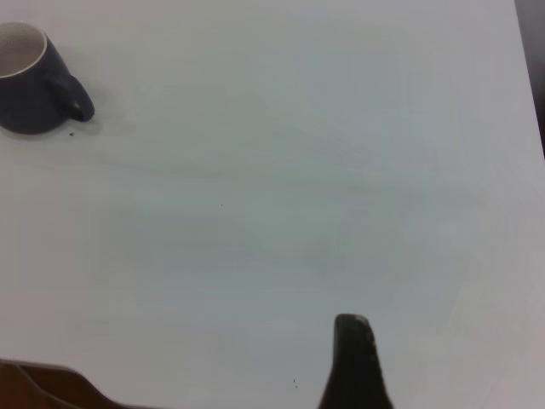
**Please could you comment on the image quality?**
The image looks slightly soft, with muted colours.

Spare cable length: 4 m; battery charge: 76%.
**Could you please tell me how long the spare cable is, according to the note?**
The spare cable is 4 m long.

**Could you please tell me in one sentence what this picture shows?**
It shows a pale, mostly empty tabletop with a dark mug at the upper left and a black object poking in at the bottom edge.

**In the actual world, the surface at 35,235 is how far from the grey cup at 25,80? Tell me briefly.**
Around 15.0 cm, point to point.

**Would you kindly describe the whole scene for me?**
A smooth, light-coloured surface fills most of the view, with a dark mug with a pale rim standing near the upper left corner. A black, finger-like part, probably belonging to the gripper, reaches in from the bottom edge right of centre. Something brown is partly visible in the lower left corner.

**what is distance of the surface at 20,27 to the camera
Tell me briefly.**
It's roughly 53.1 cm from the lens.

